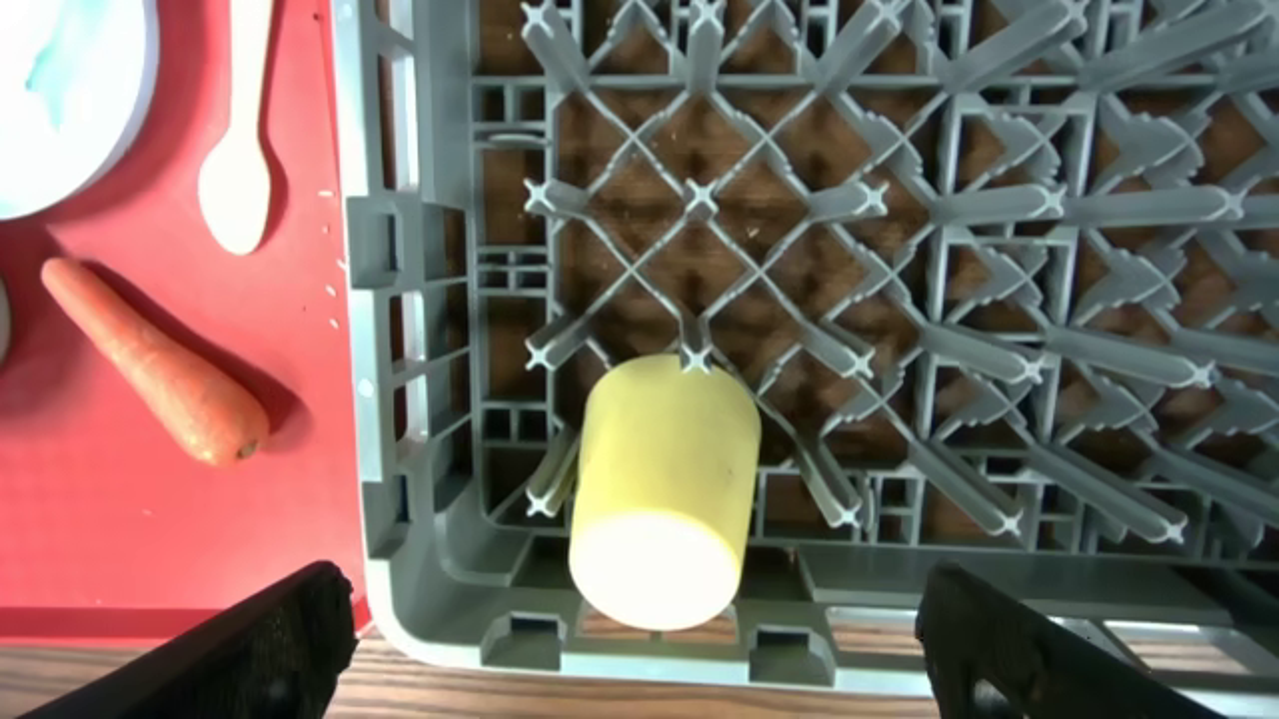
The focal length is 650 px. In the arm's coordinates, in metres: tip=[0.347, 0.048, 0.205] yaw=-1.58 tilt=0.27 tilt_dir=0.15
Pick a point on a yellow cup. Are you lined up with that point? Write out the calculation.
Yellow cup: at (668, 460)
Going straight down, the gripper lands at: (652, 392)
Gap right in the picture ≈ 0.006 m
Gap up in the picture ≈ -0.018 m
Picture right, in the arm's axes = (cos(yaw), sin(yaw)) = (cos(-1.58), sin(-1.58)) = (-0.009, -1.000)
Picture up, in the arm's axes = (-sin(yaw), cos(yaw)) = (1.000, -0.009)
Move = gap right × picture right + gap up × picture up = 0.006 × (-0.009, -1.000) + (-0.018) × (1.000, -0.009) = (-0.018, -0.006) m
New position = tip + move = (0.347, 0.048) + (-0.018, -0.006) = (0.329, 0.042) m
Distance to move = √((-0.018)² + (-0.006)²) = 0.019 m
Lined up (within 0.02 m)? 0.019 < 0.02, so yes
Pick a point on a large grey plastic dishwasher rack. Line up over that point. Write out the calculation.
Large grey plastic dishwasher rack: at (1094, 532)
Going straight down, the gripper lands at: (652, 392)
Gap right in the picture ≈ 0.202 m
Gap up in the picture ≈ -0.075 m
Picture right, in the arm's axes = (cos(yaw), sin(yaw)) = (cos(-1.58), sin(-1.58)) = (-0.009, -1.000)
Picture up, in the arm's axes = (-sin(yaw), cos(yaw)) = (1.000, -0.009)
Move = gap right × picture right + gap up × picture up = 0.202 × (-0.009, -1.000) + (-0.075) × (1.000, -0.009) = (-0.077, -0.201) m
New position = tip + move = (0.347, 0.048) + (-0.077, -0.201) = (0.270, -0.153) m
Distance to move = √((-0.077)² + (-0.201)²) = 0.215 m
Lined up to begin with (within 0.02 m)? 0.215 ≥ 0.02, so no
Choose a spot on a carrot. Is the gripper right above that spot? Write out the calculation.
Carrot: at (206, 408)
Going straight down, the gripper lands at: (652, 392)
Gap right in the picture ≈ -0.207 m
Gap up in the picture ≈ -0.022 m
Picture right, in the arm's axes = (cos(yaw), sin(yaw)) = (cos(-1.58), sin(-1.58)) = (-0.009, -1.000)
Picture up, in the arm's axes = (-sin(yaw), cos(yaw)) = (1.000, -0.009)
Move = gap right × picture right + gap up × picture up = -0.207 × (-0.009, -1.000) + (-0.022) × (1.000, -0.009) = (-0.020, 0.207) m
New position = tip + move = (0.347, 0.048) + (-0.020, 0.207) = (0.327, 0.255) m
Distance to move = √((-0.020)² + 0.207²) = 0.208 m
Lined up (within 0.02 m)? 0.208 ≥ 0.02, so no
